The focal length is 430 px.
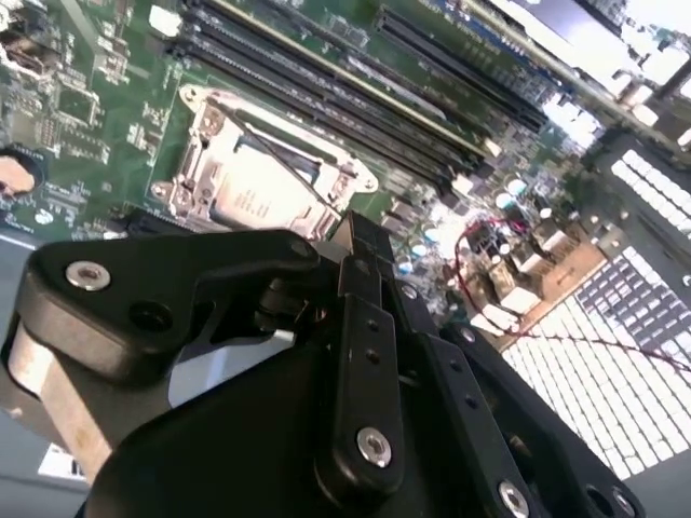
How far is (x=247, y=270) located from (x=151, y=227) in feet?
0.498

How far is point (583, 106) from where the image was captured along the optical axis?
19.9 centimetres

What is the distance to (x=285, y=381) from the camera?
76 mm

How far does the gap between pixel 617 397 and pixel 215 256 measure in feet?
0.599

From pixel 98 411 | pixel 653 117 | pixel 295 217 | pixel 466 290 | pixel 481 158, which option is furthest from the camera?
pixel 466 290

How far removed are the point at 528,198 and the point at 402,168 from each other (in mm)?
73

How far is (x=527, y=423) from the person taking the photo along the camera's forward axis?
0.092 m

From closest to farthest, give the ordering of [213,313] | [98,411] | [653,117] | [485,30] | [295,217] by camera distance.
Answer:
[98,411]
[213,313]
[653,117]
[485,30]
[295,217]

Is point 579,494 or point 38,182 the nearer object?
point 579,494

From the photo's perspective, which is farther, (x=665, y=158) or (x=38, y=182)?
(x=38, y=182)

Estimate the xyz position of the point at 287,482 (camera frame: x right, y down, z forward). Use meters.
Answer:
(-0.008, 0.032, 0.060)

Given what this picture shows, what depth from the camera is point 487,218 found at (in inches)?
9.34

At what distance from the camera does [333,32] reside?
17.7cm

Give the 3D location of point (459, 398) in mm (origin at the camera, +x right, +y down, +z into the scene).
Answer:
(21, 26, 80)

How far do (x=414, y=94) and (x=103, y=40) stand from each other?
133 millimetres

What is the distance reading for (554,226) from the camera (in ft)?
0.748

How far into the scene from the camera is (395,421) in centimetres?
6.9

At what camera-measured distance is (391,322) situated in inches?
3.82

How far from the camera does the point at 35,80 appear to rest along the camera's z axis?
0.616 ft

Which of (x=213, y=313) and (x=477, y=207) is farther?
(x=477, y=207)

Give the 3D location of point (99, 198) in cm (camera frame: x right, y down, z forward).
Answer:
(-13.0, -3.2, 22.5)

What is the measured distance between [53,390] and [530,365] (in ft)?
0.734

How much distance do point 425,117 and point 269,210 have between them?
95mm
